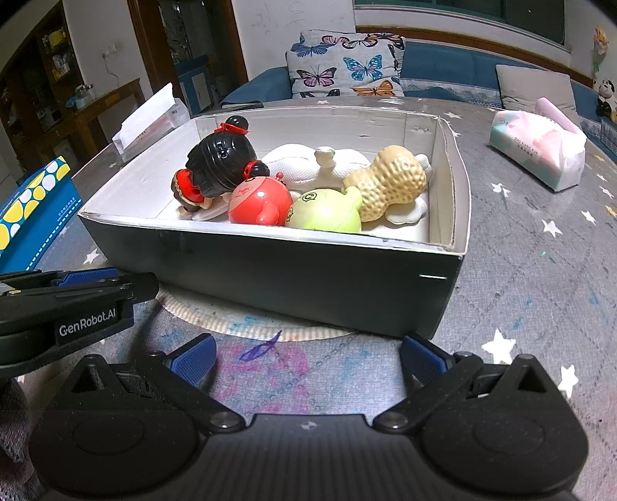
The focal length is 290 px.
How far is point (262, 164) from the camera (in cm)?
22.2
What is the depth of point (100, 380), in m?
0.068
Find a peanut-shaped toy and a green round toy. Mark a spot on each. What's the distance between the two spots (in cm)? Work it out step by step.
Peanut-shaped toy: at (390, 180), depth ≈ 18.9 cm
Green round toy: at (328, 211), depth ≈ 16.5 cm
Offset across the image ≈ 5.3 cm
Depth offset = 18.9 − 16.5 = 2.4 cm
Straight-line distance = √(offset across the image² + depth offset²) = √(5.3² + 2.4²) = 5.8 cm
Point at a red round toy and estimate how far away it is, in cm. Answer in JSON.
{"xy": [258, 200], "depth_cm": 19.0}
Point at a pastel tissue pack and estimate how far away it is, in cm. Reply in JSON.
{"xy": [540, 150], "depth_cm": 22.9}
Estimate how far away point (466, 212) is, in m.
0.123
